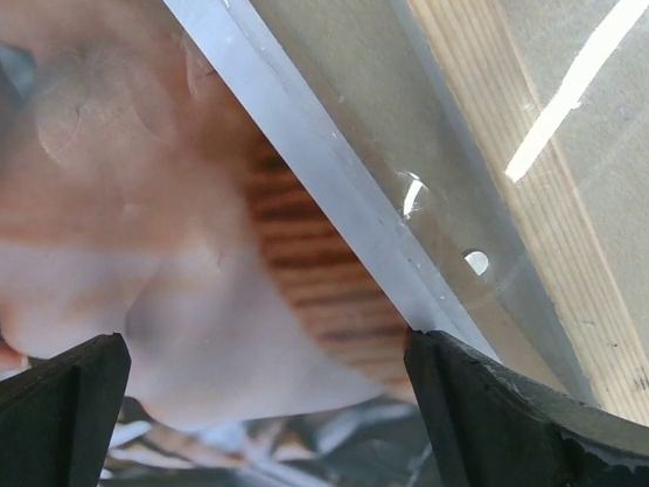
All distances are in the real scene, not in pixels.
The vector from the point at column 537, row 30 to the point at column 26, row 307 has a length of 6 inches.
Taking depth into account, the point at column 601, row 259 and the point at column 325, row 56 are 3 inches apart.
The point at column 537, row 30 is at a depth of 5 inches.
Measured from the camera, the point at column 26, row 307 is 6 inches away.
